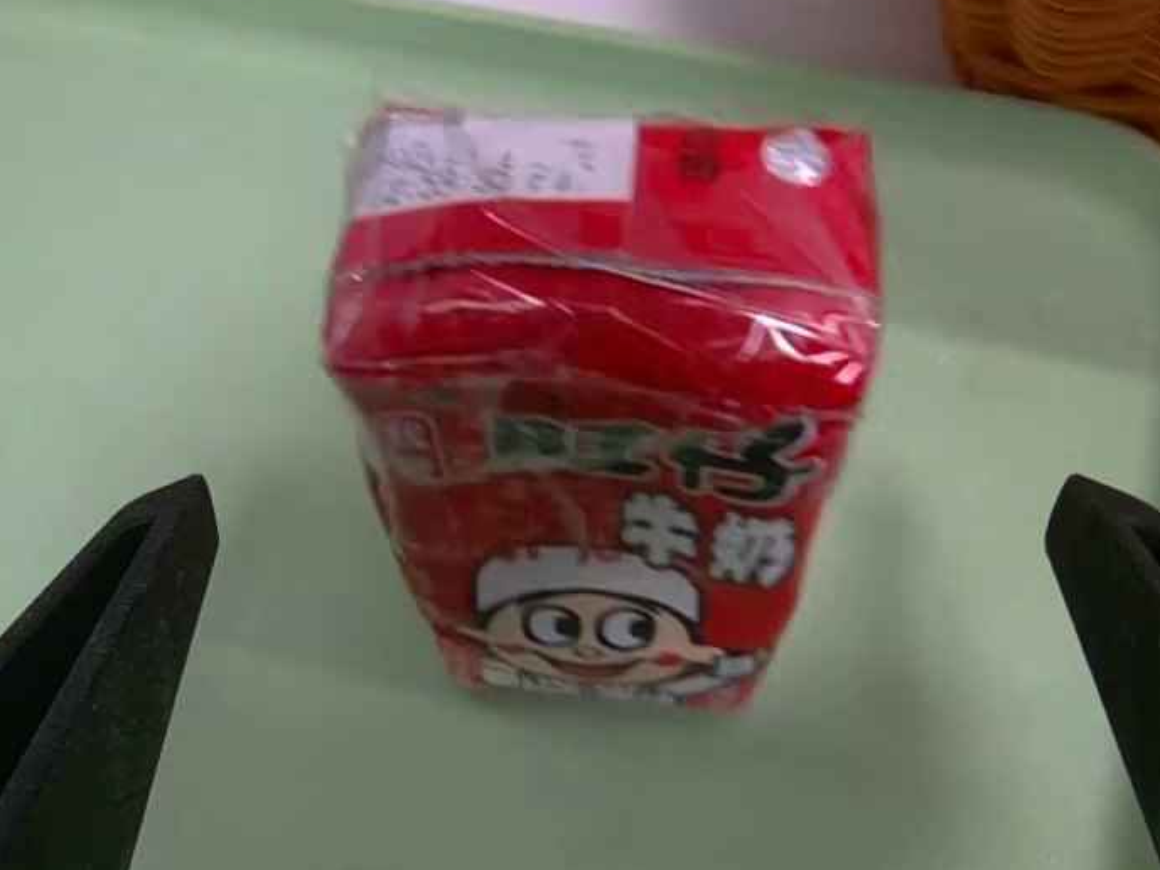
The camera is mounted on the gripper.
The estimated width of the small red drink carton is 0.044 m.
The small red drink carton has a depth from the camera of 0.094 m.
